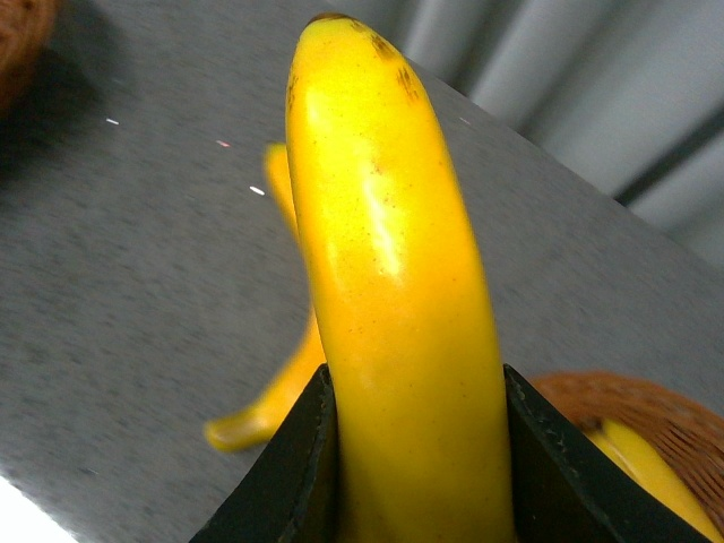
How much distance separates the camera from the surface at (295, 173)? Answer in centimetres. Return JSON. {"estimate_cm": 9.3}
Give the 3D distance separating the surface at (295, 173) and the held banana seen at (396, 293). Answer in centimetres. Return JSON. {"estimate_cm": 3.5}
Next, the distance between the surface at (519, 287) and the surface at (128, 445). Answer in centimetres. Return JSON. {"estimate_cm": 24.7}
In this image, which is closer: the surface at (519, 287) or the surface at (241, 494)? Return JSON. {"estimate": "surface at (241, 494)"}
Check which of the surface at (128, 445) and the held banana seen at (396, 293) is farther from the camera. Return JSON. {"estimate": "surface at (128, 445)"}
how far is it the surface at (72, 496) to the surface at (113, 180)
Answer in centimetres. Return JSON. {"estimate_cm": 17.9}
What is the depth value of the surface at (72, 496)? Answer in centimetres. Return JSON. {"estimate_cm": 20.4}
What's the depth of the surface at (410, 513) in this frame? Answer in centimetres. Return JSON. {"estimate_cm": 7.5}
